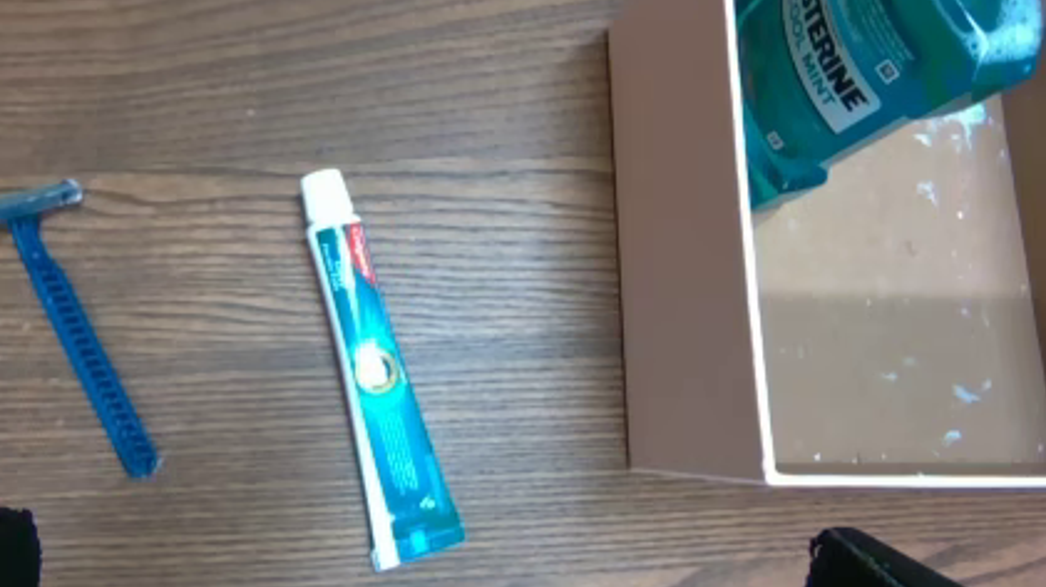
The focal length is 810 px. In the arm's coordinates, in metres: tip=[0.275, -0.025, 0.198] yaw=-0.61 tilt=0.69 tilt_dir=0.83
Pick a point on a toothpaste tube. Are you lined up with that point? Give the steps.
Toothpaste tube: pixel (418, 528)
Going straight down, the gripper lands at: (350, 487)
Error right in the picture ~ 0.024 m
Error up in the picture ~ -0.014 m
Picture right, in the arm's axes = (cos(yaw), sin(yaw)) = (cos(-0.61), sin(-0.61)) = (0.820, -0.573)
Picture up, in the arm's axes = (-sin(yaw), cos(yaw)) = (0.573, 0.820)
Move = error right * picture right + error up * picture up = 0.024 * (0.820, -0.573) + (-0.014) * (0.573, 0.820) = (0.012, -0.025) m
Target = tip + move = (0.275, -0.025) + (0.012, -0.025) = (0.287, -0.050) m
Distance to move = sqrt(0.012**2 + (-0.025)**2) = 0.028 m
Lined up (within 0.02 m)? 0.028 >= 0.02, so no
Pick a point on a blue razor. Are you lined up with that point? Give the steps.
Blue razor: pixel (21, 207)
Going straight down, the gripper lands at: (350, 487)
Error right in the picture ~ -0.122 m
Error up in the picture ~ 0.096 m
Picture right, in the arm's axes = (cos(yaw), sin(yaw)) = (cos(-0.61), sin(-0.61)) = (0.820, -0.573)
Picture up, in the arm's axes = (-sin(yaw), cos(yaw)) = (0.573, 0.820)
Move = error right * picture right + error up * picture up = -0.122 * (0.820, -0.573) + 0.096 * (0.573, 0.820) = (-0.045, 0.149) m
Target = tip + move = (0.275, -0.025) + (-0.045, 0.149) = (0.230, 0.124) m
Distance to move = sqrt((-0.045)**2 + 0.149**2) = 0.156 m
Lined up (within 0.02 m)? 0.156 >= 0.02, so no
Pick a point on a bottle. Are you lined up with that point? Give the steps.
Bottle: pixel (893, 28)
Going straight down, the gripper lands at: (350, 487)
Error right in the picture ~ 0.142 m
Error up in the picture ~ 0.127 m
Picture right, in the arm's axes = (cos(yaw), sin(yaw)) = (cos(-0.61), sin(-0.61)) = (0.820, -0.573)
Picture up, in the arm's axes = (-sin(yaw), cos(yaw)) = (0.573, 0.820)
Move = error right * picture right + error up * picture up = 0.142 * (0.820, -0.573) + 0.127 * (0.573, 0.820) = (0.189, 0.023) m
Target = tip + move = (0.275, -0.025) + (0.189, 0.023) = (0.464, -0.002) m
Distance to move = sqrt(0.189**2 + 0.023**2) = 0.190 m
Lined up (within 0.02 m)? 0.190 >= 0.02, so no
